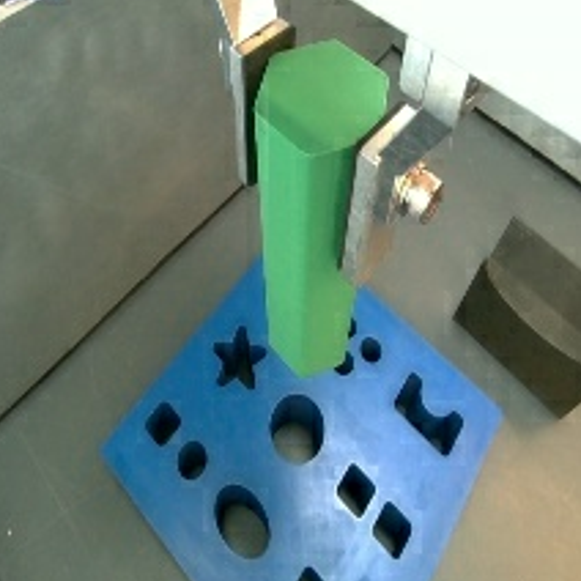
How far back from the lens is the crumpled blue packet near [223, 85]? I don't see any crumpled blue packet in this image.
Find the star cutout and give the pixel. [237, 360]
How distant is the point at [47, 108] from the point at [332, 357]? about 13.1 in
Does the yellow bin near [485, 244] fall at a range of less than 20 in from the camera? This photo doesn't show any yellow bin.
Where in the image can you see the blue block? [311, 478]
